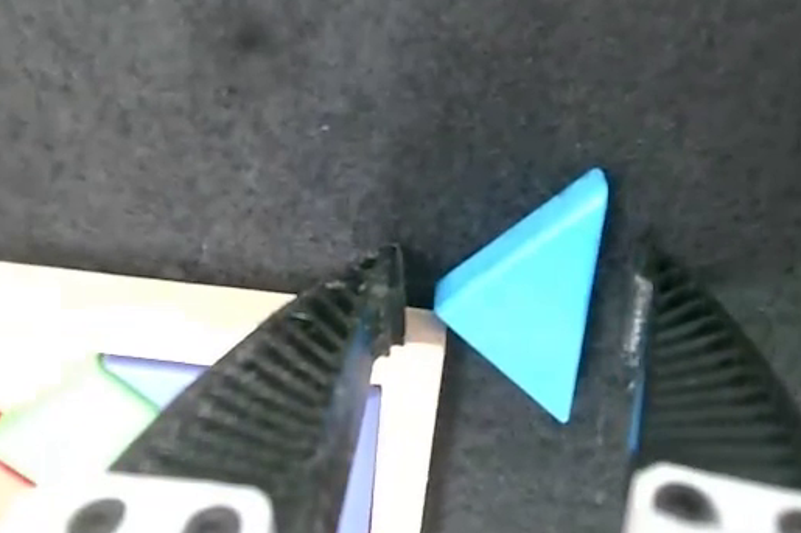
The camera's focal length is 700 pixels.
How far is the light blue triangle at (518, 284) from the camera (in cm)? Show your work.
Actual size ≈ 2.4 cm
Opposite edges: (450, 272), (590, 297)
Size in pixels = √((590 - 450)² + (297 - 272)²) = 142 px
Depth = focal length × actual size / size in pixels = 700 × 2.4 / 142 = 11.8 cm
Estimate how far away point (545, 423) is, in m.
0.14
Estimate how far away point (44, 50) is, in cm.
10.2
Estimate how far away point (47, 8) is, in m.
0.10
